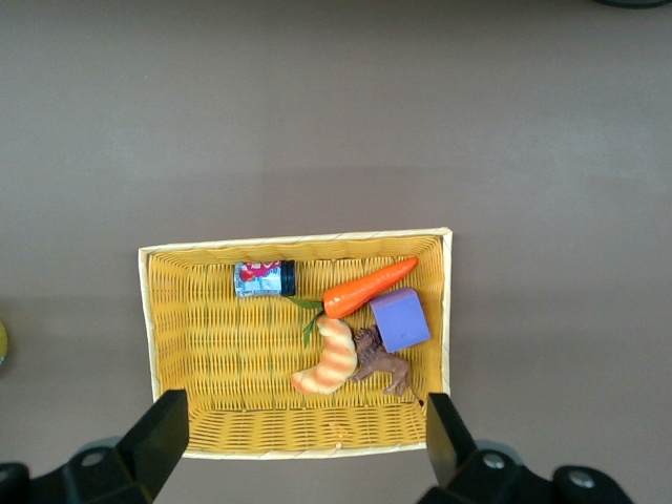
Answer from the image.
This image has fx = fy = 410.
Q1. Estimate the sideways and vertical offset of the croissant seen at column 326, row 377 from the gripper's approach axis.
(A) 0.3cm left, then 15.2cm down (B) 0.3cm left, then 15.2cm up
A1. A

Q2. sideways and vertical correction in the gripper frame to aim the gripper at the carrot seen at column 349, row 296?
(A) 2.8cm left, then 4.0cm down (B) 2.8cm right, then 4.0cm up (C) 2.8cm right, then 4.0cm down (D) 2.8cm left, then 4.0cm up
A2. C

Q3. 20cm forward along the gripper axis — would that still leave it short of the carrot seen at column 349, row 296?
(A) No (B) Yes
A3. B

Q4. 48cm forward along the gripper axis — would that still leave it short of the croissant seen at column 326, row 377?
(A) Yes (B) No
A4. B

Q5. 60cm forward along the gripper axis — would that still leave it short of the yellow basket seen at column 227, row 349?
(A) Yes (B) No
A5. B

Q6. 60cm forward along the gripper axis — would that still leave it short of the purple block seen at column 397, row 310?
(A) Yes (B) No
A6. B

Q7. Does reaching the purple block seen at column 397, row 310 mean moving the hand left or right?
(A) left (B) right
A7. B

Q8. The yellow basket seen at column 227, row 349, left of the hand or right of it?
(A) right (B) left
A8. B

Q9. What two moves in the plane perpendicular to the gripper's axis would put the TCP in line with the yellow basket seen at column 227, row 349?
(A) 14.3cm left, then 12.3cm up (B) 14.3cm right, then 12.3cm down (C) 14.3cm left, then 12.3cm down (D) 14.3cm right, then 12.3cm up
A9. C

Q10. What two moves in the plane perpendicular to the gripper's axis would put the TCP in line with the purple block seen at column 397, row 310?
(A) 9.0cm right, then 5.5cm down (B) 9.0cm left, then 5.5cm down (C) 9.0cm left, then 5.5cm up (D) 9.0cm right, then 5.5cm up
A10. A

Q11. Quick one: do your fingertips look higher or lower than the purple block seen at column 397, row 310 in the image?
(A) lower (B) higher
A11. A

